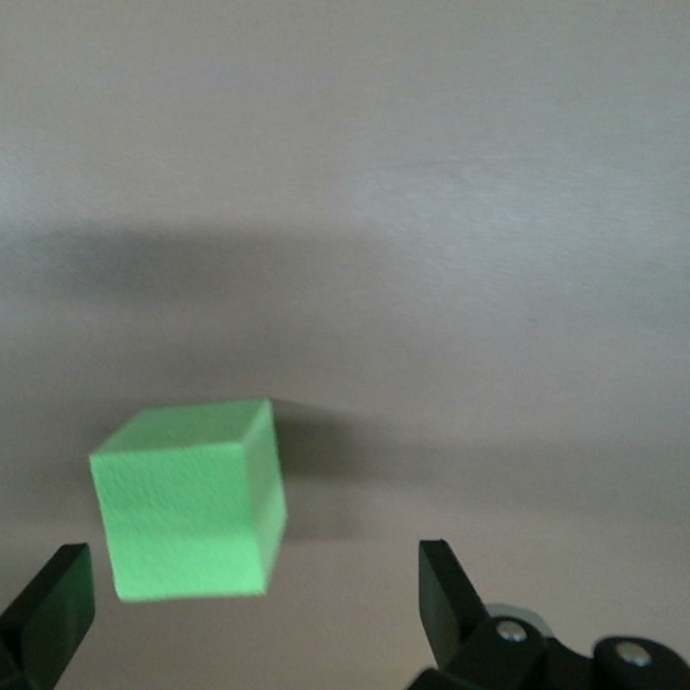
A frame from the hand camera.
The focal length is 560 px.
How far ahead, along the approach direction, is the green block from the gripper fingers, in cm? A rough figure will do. 4
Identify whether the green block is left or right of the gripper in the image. left
